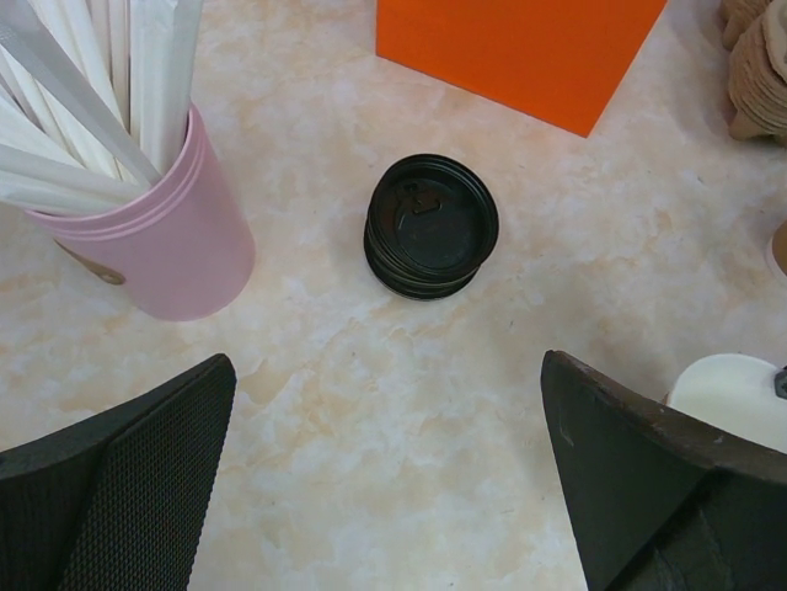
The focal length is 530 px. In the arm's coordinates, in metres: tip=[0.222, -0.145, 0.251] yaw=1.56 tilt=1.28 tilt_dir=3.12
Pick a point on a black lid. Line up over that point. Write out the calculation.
Black lid: at (431, 230)
Spot straight below the gripper: (376, 460)
Gap right in the image: about 0.037 m
Gap up in the image: about 0.151 m
Image right, in the arm's axes = (cos(yaw), sin(yaw)) = (cos(1.56), sin(1.56)) = (0.011, 1.000)
Image up, in the arm's axes = (-sin(yaw), cos(yaw)) = (-1.000, 0.011)
Move = gap right * image right + gap up * image up = 0.037 * (0.011, 1.000) + 0.151 * (-1.000, 0.011) = (-0.151, 0.039) m
Target = tip + move = (0.222, -0.145) + (-0.151, 0.039) = (0.071, -0.106) m
Distance to move = sqrt((-0.151)^2 + 0.039^2) = 0.156 m
Lined up already (within 0.02 m)? 0.156 >= 0.02, so no
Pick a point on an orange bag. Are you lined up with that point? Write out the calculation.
Orange bag: at (540, 54)
Spot straight below the gripper: (376, 460)
Gap right in the image: about 0.127 m
Gap up in the image: about 0.298 m
Image right, in the arm's axes = (cos(yaw), sin(yaw)) = (cos(1.56), sin(1.56)) = (0.011, 1.000)
Image up, in the arm's axes = (-sin(yaw), cos(yaw)) = (-1.000, 0.011)
Move = gap right * image right + gap up * image up = 0.127 * (0.011, 1.000) + 0.298 * (-1.000, 0.011) = (-0.297, 0.130) m
Target = tip + move = (0.222, -0.145) + (-0.297, 0.130) = (-0.075, -0.015) m
Distance to move = sqrt((-0.297)^2 + 0.130^2) = 0.324 m
Lined up (within 0.02 m)? 0.324 >= 0.02, so no
